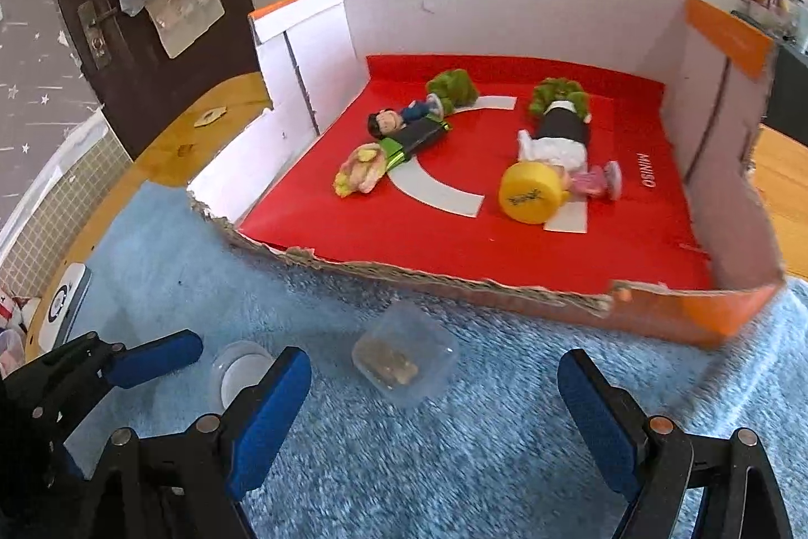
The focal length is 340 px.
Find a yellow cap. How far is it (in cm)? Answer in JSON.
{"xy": [532, 193], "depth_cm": 14.7}
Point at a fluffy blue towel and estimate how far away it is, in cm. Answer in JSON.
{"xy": [470, 508], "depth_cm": 9.6}
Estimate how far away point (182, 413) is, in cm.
12.5
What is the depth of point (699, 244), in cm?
13.7
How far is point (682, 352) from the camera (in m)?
0.11
